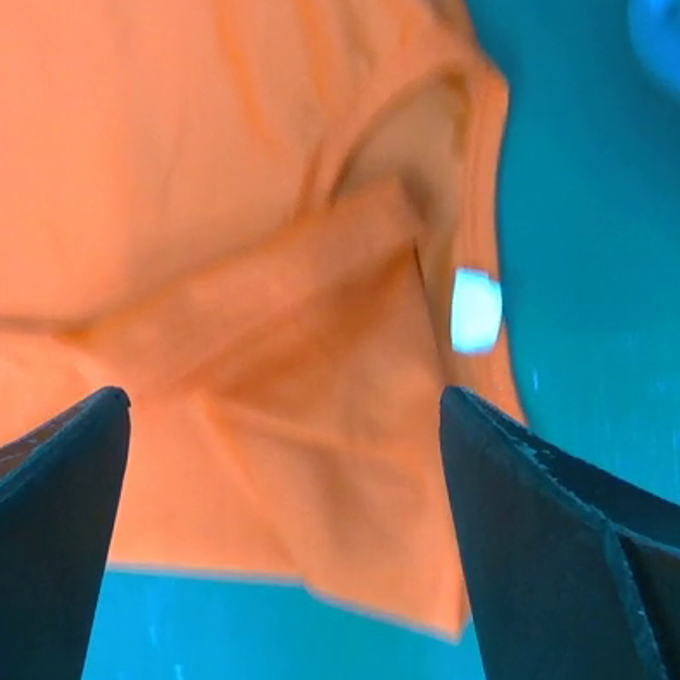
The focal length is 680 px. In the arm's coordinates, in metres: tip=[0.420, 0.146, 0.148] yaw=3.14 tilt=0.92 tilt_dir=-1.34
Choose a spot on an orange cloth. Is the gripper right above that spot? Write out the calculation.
Orange cloth: pixel (159, 144)
Where the gripper would land: (370, 366)
Gap right in the picture ≈ -0.095 m
Gap up in the picture ≈ 0.093 m
Picture right, in the arm's axes = (cos(yaw), sin(yaw)) = (cos(3.14), sin(3.14)) = (-1.000, 0.002)
Picture up, in the arm's axes = (-sin(yaw), cos(yaw)) = (-0.002, -1.000)
Move = gap right × picture right + gap up × picture up = -0.095 × (-1.000, 0.002) + 0.093 × (-0.002, -1.000) = (0.095, -0.093) m
New position = tip + move = (0.420, 0.146) + (0.095, -0.093) = (0.515, 0.053) m
Distance to move = √(0.095² + (-0.093)²) = 0.133 m
Lined up (within 0.02 m)? 0.133 ≥ 0.02, so no
